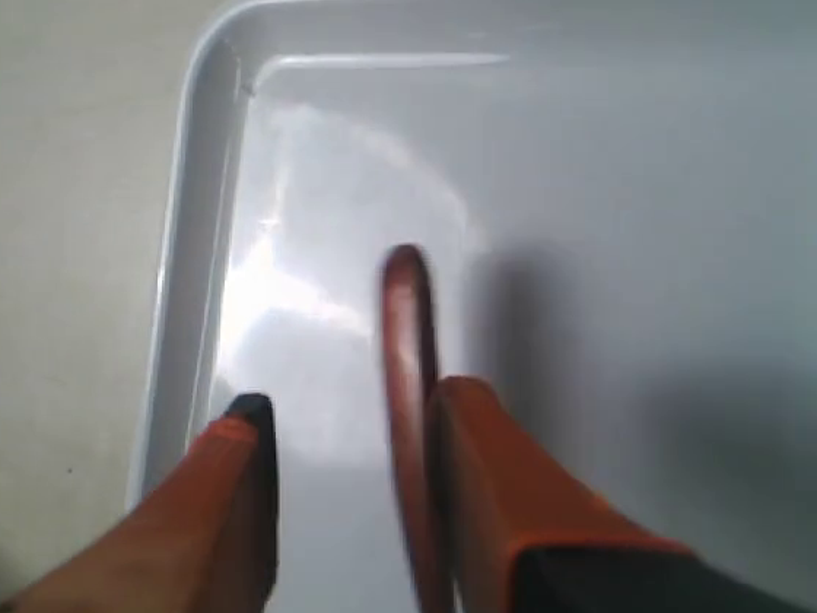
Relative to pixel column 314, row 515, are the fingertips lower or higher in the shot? higher
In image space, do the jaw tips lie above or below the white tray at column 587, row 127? below
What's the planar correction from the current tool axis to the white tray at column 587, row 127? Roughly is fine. right 0.05 m, up 0.05 m
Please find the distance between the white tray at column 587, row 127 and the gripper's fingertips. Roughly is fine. 0.08 m
